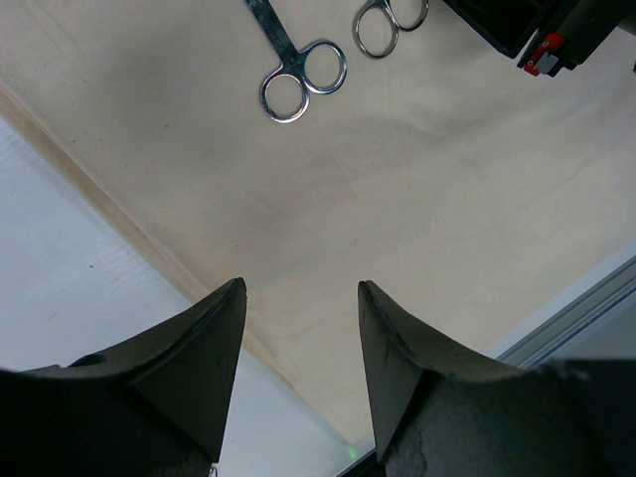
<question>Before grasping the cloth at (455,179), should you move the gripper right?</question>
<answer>Yes</answer>
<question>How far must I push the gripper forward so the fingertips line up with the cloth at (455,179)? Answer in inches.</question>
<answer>5.4</answer>
